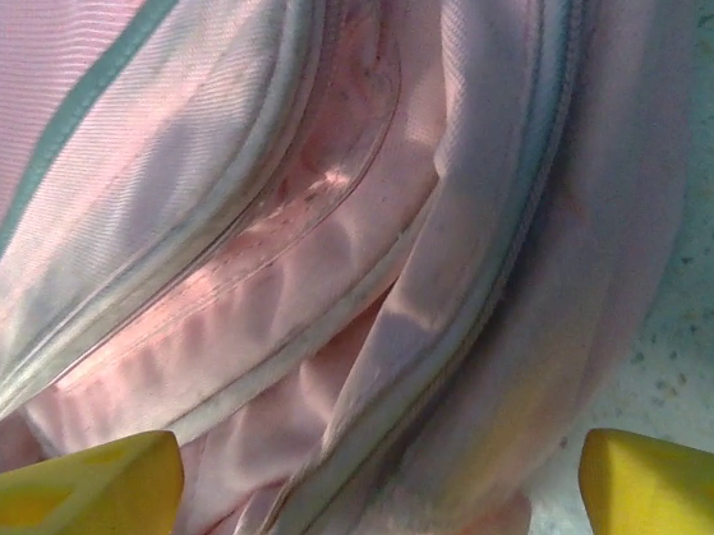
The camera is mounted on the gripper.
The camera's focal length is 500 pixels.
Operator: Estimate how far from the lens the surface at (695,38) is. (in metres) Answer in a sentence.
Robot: It's about 0.110 m away.
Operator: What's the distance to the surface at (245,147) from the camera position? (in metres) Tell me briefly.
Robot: Somewhere near 0.097 m.
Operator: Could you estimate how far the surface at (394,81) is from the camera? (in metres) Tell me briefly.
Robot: 0.104 m, roughly.
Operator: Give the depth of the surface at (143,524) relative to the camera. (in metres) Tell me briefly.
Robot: 0.082 m, roughly.
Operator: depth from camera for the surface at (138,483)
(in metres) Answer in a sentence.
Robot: It's about 0.080 m away.
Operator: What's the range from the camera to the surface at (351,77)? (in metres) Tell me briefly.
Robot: Close to 0.104 m.
